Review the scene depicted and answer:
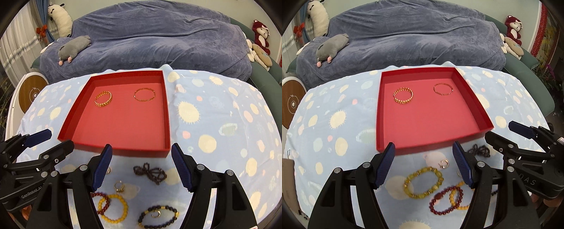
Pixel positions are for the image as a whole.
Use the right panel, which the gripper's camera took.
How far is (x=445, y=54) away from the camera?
77.6 centimetres

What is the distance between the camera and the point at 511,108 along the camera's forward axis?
310 millimetres

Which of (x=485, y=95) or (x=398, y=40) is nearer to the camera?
(x=485, y=95)

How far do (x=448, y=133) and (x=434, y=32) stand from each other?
1.140 m

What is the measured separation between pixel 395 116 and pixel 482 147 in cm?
22.2

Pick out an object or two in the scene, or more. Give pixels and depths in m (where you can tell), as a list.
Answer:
- dark bead strand (479, 150)
- gold beaded bracelet (403, 96)
- dark red bracelet (446, 201)
- yellow-green bead bracelet (423, 182)
- yellow bracelet (455, 199)
- blue-grey cover (414, 35): 0.836 m

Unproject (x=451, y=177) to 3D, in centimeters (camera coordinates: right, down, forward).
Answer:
(5.7, 12.6, 18.6)

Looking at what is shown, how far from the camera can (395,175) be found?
18.2 centimetres

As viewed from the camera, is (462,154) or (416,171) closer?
(462,154)

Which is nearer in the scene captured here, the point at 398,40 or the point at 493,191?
the point at 493,191

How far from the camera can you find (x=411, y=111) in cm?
27.4

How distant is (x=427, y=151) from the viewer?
0.214m

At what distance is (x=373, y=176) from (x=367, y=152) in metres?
0.165

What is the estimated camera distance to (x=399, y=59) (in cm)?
73.1

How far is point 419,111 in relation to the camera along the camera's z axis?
27.5 cm

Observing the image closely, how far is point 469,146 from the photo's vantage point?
226 millimetres

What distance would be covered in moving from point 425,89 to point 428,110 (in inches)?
3.31

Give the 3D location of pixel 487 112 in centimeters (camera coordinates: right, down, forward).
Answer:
(19.5, -0.6, 28.9)
